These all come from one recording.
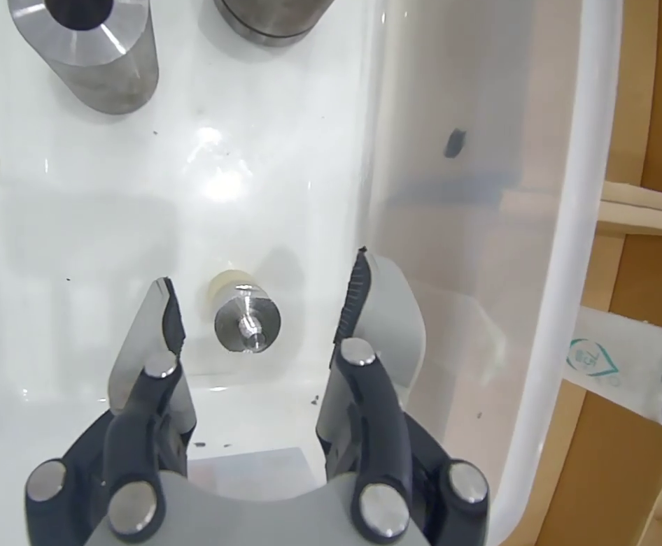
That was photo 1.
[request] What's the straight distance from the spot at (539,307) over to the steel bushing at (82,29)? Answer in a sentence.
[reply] The spot at (539,307) and the steel bushing at (82,29) are 15.8cm apart.
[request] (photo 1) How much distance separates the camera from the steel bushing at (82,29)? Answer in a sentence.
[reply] The distance between the camera and the steel bushing at (82,29) comes out to 8.6cm.
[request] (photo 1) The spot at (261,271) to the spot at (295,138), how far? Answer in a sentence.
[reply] A string stretched from the spot at (261,271) to the spot at (295,138) would measure 6.6cm.
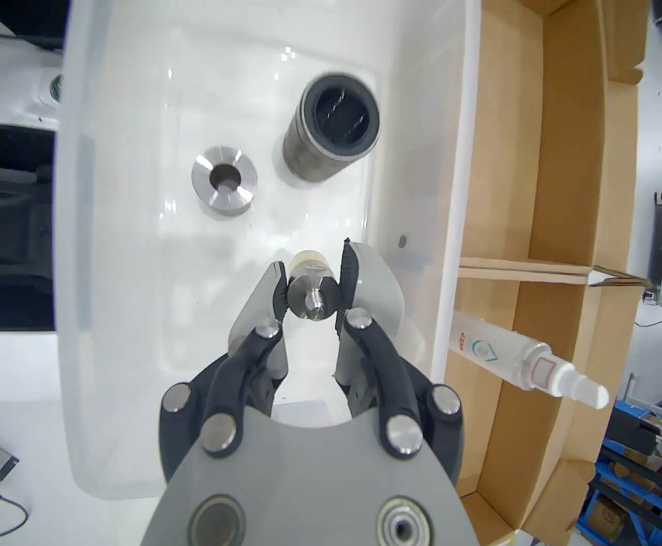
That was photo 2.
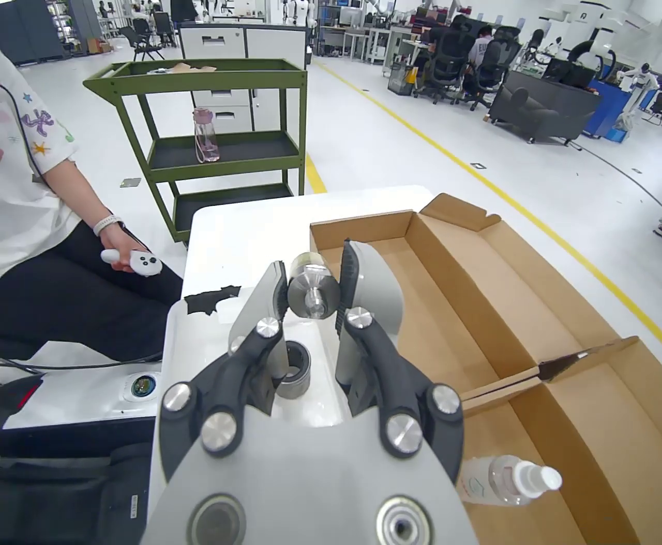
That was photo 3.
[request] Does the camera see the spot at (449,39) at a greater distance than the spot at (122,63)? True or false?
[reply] True.
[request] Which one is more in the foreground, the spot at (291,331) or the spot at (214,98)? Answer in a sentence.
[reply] The spot at (291,331) and the spot at (214,98) differ in depth, and the closer of them is the spot at (291,331).
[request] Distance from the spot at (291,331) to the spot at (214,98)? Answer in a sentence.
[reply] Taking depth into account, the spot at (214,98) and the spot at (291,331) are 180.2cm apart.
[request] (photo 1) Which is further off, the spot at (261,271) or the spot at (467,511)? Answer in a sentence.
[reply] Seen from the camera, of the spot at (261,271) and the spot at (467,511) the further one is the spot at (261,271).
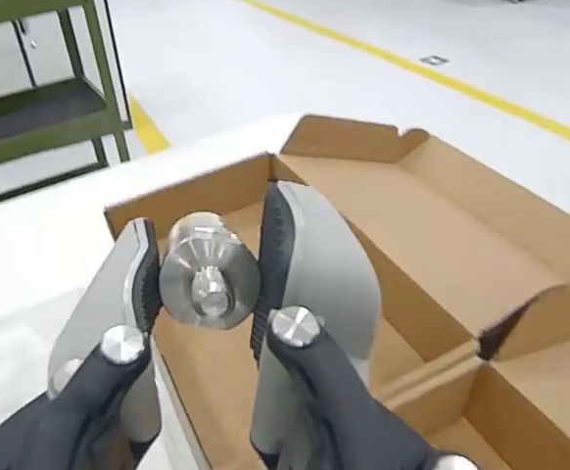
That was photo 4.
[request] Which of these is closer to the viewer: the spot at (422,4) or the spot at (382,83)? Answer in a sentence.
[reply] Between the spot at (422,4) and the spot at (382,83), the one that comes first in depth is the spot at (382,83).
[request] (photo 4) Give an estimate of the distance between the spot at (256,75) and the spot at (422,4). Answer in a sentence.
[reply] In the real scene, the spot at (256,75) and the spot at (422,4) are separated by 153.8cm, point to point.
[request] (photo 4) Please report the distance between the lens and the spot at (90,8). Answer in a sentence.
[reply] In camera coordinates, the spot at (90,8) has a depth of 98.2cm.
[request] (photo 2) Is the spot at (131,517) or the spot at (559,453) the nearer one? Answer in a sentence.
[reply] Looking at the spot at (131,517) and the spot at (559,453), the camera sits closer to the spot at (131,517).
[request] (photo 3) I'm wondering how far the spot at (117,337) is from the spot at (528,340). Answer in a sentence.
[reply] A string stretched from the spot at (528,340) to the spot at (117,337) would measure 74.9cm.
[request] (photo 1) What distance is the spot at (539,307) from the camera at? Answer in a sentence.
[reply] The spot at (539,307) sits 10.4cm from the camera.
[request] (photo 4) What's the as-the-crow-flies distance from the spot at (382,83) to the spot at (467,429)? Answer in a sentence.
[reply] The distance separating the spot at (382,83) and the spot at (467,429) is roughly 208.4cm.
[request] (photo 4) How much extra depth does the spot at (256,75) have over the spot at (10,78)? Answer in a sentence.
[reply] Taking the spot at (10,78) as the reference, the spot at (256,75) is farther away by 68.1cm.
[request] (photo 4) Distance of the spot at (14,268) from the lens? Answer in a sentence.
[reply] The spot at (14,268) sits 52.4cm from the camera.
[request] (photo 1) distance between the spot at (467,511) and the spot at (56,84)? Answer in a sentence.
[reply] In the real scene, the spot at (467,511) and the spot at (56,84) are separated by 19.0cm, point to point.
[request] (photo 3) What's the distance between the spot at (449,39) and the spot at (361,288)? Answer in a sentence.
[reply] The direct distance between the spot at (449,39) and the spot at (361,288) works out to 439.1cm.
